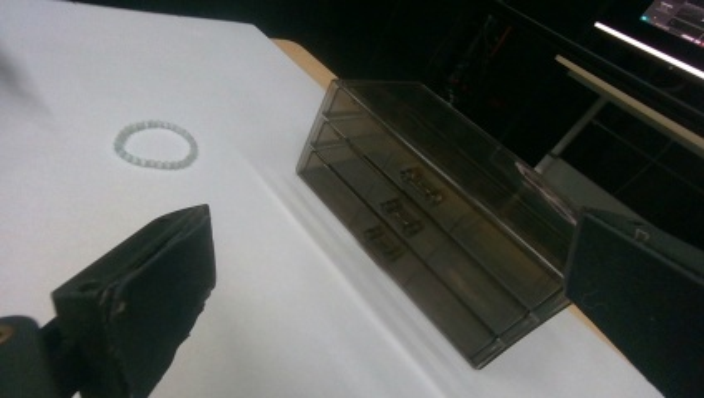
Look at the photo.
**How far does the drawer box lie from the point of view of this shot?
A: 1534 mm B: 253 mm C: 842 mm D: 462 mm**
B

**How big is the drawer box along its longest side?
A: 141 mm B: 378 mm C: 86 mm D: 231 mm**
D

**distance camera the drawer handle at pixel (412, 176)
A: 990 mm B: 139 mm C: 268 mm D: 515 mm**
C

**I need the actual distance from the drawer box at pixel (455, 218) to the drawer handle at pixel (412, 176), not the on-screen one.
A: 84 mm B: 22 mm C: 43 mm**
C

